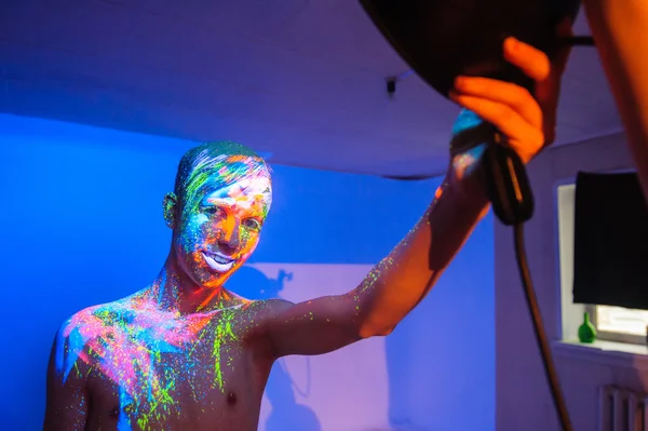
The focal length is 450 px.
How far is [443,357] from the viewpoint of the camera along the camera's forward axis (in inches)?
153

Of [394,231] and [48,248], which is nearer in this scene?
[48,248]

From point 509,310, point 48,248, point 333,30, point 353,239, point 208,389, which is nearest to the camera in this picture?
point 208,389

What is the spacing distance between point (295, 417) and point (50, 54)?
280 centimetres

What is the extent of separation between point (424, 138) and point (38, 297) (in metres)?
2.45

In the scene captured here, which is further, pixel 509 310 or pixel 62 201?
pixel 509 310

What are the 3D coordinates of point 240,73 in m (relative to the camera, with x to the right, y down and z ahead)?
(-0.36, -0.61, 1.92)

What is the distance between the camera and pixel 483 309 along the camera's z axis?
3523mm

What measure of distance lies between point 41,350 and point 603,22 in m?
2.89

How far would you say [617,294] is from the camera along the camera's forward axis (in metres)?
2.57

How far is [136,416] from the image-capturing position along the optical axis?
1002 mm

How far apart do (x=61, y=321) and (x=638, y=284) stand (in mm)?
3227

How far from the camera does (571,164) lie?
2.92m

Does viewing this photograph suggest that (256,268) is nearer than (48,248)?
No

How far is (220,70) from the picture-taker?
1894 mm

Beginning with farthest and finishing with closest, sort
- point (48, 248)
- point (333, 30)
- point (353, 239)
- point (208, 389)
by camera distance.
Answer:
1. point (353, 239)
2. point (48, 248)
3. point (333, 30)
4. point (208, 389)

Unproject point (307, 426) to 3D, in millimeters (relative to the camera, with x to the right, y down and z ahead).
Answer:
(-127, 1595, 3400)

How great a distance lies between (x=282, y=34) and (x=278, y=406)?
2.64m

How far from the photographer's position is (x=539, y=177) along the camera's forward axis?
3.11m

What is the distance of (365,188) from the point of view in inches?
156

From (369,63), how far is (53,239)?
1982 millimetres

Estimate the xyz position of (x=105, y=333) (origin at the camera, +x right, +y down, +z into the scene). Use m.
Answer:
(-0.54, 0.29, 1.10)

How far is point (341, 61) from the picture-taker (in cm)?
180
